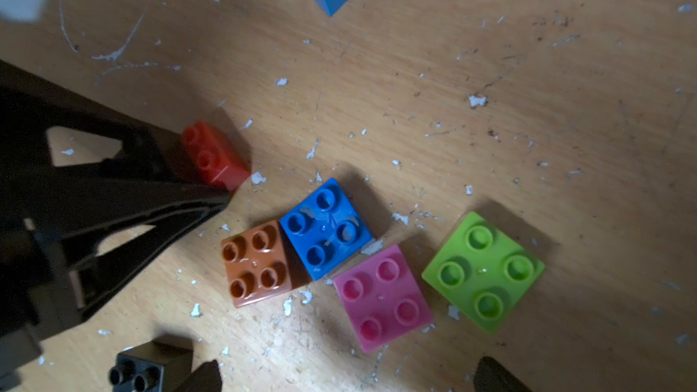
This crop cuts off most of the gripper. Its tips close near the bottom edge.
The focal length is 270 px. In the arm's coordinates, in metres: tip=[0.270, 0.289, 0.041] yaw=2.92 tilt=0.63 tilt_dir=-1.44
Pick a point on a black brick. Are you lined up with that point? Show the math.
Black brick: at (139, 382)
Where the gripper would land if lowered straight down: (359, 343)
Gap right in the picture ≈ -0.108 m
Gap up in the picture ≈ -0.020 m
Picture right, in the arm's axes = (cos(yaw), sin(yaw)) = (cos(2.92), sin(2.92)) = (-0.976, 0.220)
Picture up, in the arm's axes = (-sin(yaw), cos(yaw)) = (-0.220, -0.976)
Move = gap right × picture right + gap up × picture up = -0.108 × (-0.976, 0.220) + (-0.020) × (-0.220, -0.976) = (0.110, -0.004) m
Target = tip + move = (0.270, 0.289) + (0.110, -0.004) = (0.380, 0.285) m
Distance to move = √(0.110² + (-0.004)²) = 0.110 m
Lined up (within 0.02 m)? 0.110 ≥ 0.02, so no
